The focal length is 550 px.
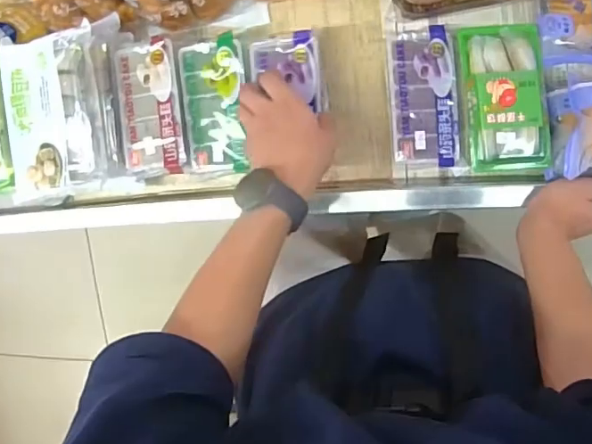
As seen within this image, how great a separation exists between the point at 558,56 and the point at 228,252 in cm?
42.1

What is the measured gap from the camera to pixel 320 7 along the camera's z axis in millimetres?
639

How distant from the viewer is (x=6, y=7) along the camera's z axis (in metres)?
0.616

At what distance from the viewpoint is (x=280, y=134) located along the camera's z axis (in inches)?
20.43

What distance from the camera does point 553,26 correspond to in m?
0.530

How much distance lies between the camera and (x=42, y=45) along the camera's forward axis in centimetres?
56.5

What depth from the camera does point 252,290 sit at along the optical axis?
0.454 metres

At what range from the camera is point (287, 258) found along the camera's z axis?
0.730m

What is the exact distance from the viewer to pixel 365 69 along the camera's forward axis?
63.9cm

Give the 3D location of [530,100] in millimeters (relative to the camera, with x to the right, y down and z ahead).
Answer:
(250, -132, 536)

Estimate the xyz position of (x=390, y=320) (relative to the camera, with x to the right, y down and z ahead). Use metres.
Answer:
(0.079, 0.082, 0.450)

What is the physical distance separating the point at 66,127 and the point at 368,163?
36.4cm

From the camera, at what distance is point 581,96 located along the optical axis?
1.686ft

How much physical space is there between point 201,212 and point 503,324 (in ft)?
1.927

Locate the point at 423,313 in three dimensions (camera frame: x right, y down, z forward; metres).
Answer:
(0.111, 0.078, 0.459)
